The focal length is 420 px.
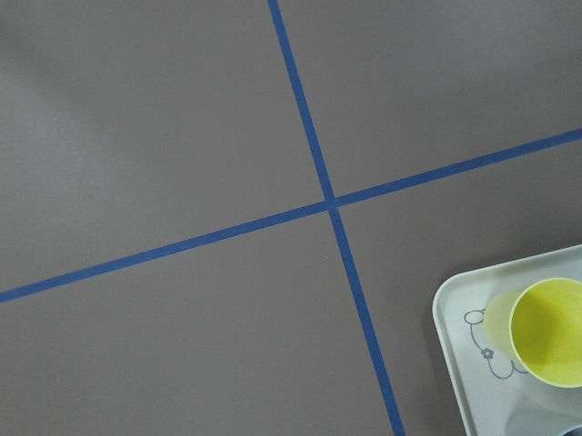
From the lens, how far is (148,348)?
0.410m

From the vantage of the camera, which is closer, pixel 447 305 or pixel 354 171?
pixel 447 305

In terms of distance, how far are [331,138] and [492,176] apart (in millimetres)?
161

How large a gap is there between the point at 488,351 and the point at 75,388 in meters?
0.391

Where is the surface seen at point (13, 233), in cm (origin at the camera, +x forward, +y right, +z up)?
(44.0, -29.0, -1.4)

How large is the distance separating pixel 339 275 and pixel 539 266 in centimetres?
18.5

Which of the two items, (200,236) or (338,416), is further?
(200,236)

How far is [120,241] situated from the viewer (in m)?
0.429

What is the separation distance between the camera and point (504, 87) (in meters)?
0.424

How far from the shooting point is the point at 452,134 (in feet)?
1.380

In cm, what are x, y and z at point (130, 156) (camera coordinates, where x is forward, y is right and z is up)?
(44.3, -16.9, 6.7)

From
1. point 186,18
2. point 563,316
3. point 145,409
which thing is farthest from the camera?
point 186,18

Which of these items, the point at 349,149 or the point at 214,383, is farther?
the point at 349,149

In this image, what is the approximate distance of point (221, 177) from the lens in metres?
0.432

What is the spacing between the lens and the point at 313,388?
392 millimetres

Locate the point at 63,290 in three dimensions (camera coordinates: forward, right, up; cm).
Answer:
(42.6, -23.0, -7.0)

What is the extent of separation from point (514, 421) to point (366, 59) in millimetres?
372

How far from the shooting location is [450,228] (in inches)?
15.98

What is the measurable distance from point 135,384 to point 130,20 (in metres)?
0.387

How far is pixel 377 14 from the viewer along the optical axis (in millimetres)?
448

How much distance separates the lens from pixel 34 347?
1.373 feet

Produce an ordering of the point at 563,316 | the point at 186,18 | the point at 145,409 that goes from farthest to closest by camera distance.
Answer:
1. the point at 186,18
2. the point at 145,409
3. the point at 563,316

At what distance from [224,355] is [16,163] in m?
0.302
